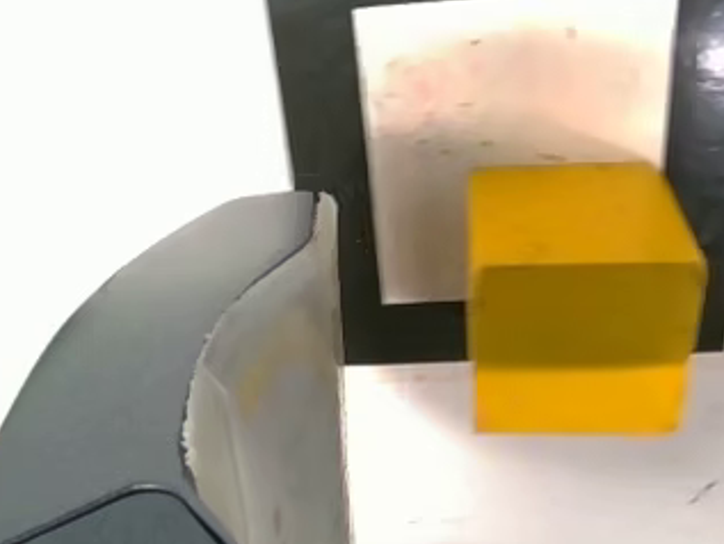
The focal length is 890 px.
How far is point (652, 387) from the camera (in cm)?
16.1
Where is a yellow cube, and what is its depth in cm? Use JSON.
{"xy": [588, 268], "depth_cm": 15.1}
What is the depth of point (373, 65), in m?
0.18
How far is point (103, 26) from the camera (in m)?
0.18
